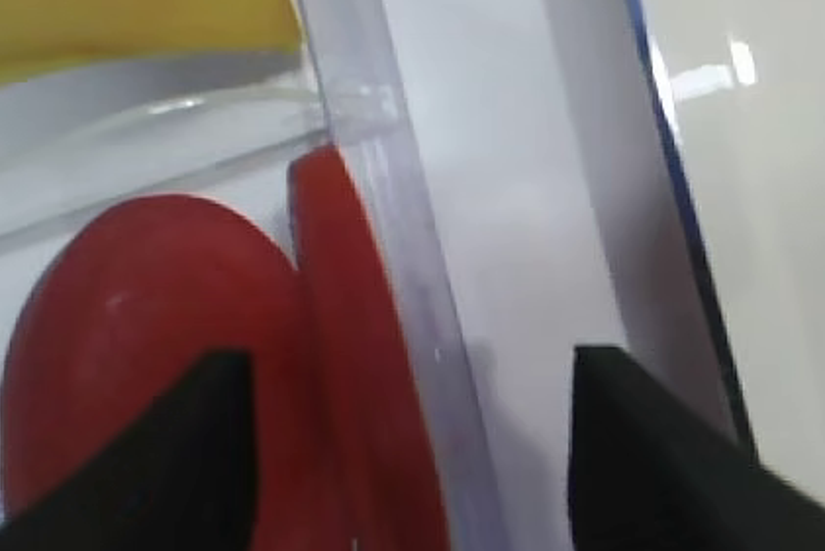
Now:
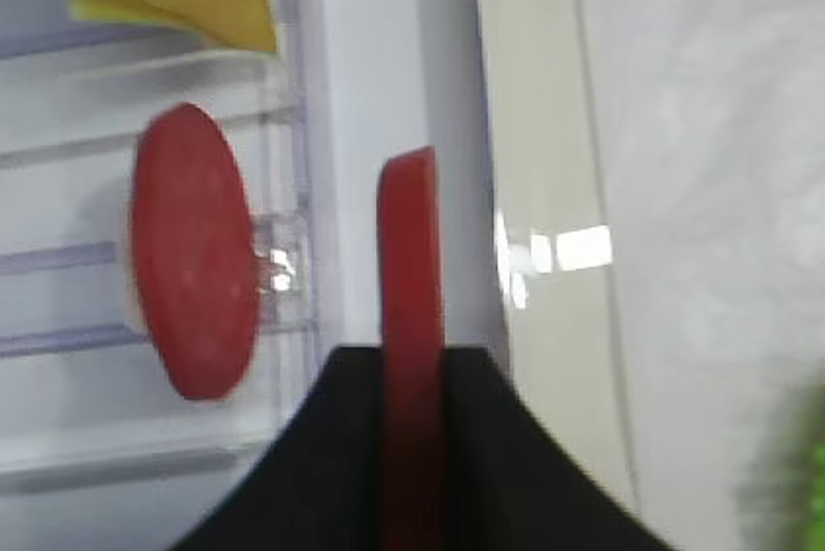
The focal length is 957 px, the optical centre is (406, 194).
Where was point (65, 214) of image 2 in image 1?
hidden
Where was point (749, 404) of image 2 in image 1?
out of view
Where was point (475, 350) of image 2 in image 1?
on the gripper
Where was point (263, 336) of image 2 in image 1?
hidden
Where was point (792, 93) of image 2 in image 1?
out of view
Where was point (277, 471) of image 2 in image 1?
on the gripper
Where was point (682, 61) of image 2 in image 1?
out of view
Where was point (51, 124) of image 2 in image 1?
[45, 187]
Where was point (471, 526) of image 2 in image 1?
on the gripper
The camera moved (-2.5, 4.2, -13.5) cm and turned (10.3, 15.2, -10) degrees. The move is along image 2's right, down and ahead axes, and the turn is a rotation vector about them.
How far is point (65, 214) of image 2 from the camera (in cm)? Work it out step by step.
In image 1: hidden, so can't triangulate
Depth by eye ≈ 33.3 cm
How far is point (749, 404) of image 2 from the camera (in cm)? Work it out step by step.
In image 1: out of view, so can't triangulate
Depth by eye ≈ 28.1 cm
